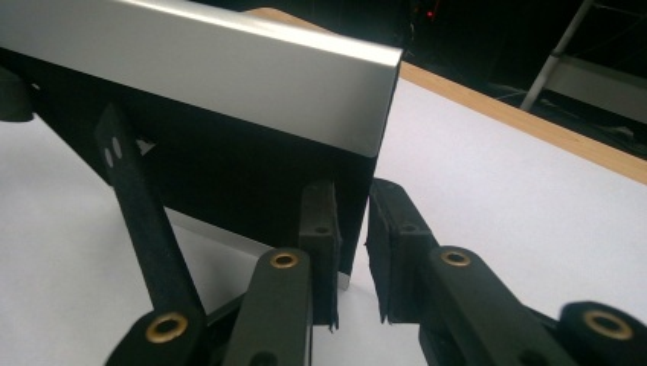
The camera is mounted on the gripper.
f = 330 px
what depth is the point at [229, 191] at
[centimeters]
Approximately 16.0 cm

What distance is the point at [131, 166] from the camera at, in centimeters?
Approximately 10.5 cm

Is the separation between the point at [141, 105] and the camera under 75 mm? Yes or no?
No

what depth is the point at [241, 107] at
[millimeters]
Approximately 91 mm

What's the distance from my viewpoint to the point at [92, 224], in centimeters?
Approximately 21.1 cm

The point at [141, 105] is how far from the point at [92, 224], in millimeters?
Approximately 147 mm

